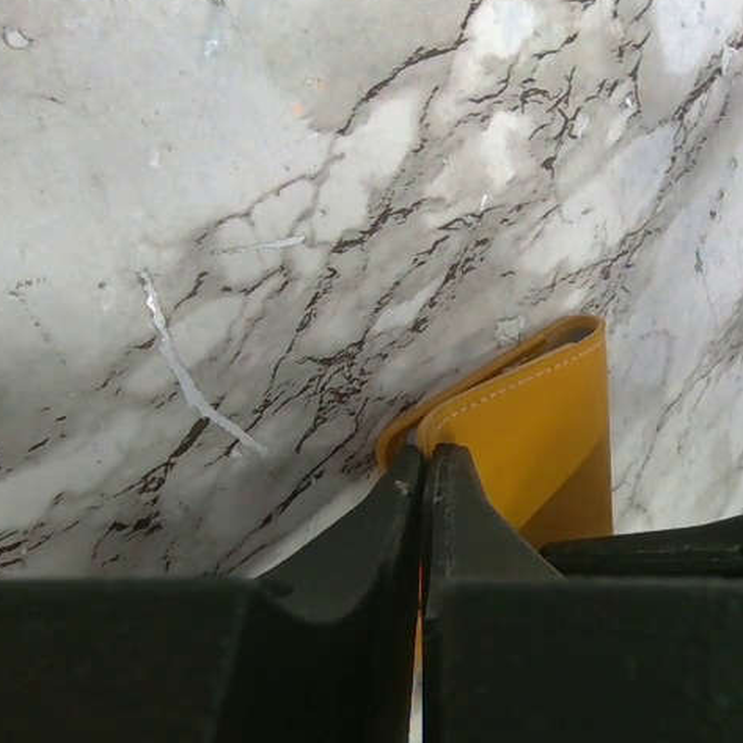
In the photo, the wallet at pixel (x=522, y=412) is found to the right of the gripper.
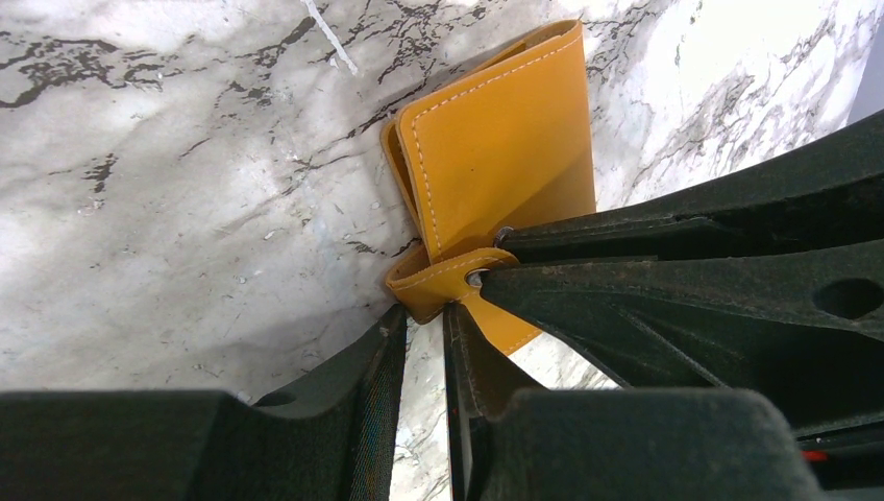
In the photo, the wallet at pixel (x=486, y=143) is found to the right of the gripper.
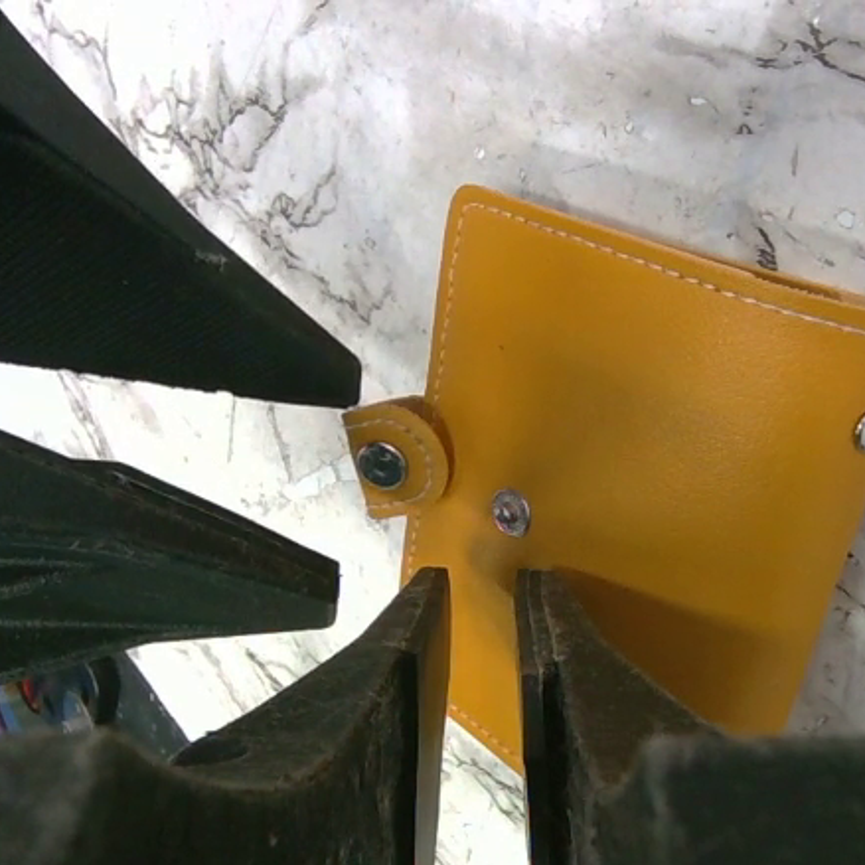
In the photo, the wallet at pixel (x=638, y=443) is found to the right of the gripper.
